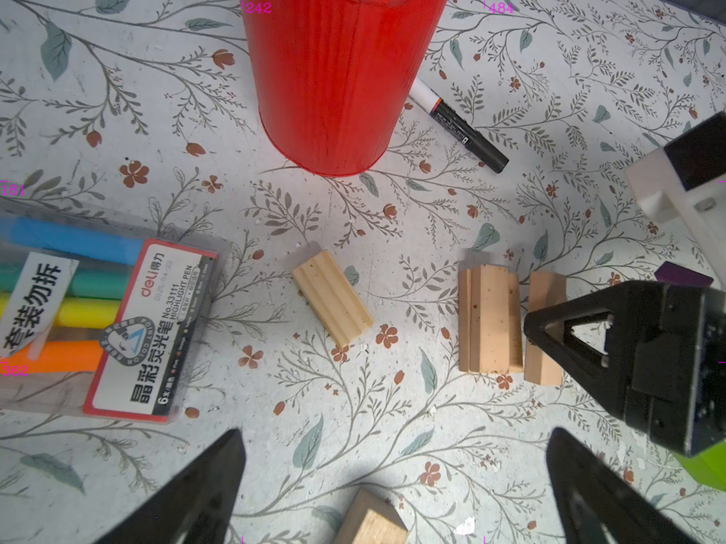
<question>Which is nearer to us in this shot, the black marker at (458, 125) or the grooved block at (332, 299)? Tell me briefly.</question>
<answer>Should be the grooved block.</answer>
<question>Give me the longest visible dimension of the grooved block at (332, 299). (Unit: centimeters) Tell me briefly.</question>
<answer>6.0 centimeters end to end.</answer>
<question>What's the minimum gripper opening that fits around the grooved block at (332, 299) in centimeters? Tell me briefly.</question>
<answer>About 2.9 centimeters.</answer>
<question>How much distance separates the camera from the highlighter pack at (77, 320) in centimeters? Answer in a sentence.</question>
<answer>The camera is 16.5 centimeters from the highlighter pack at (77, 320).</answer>
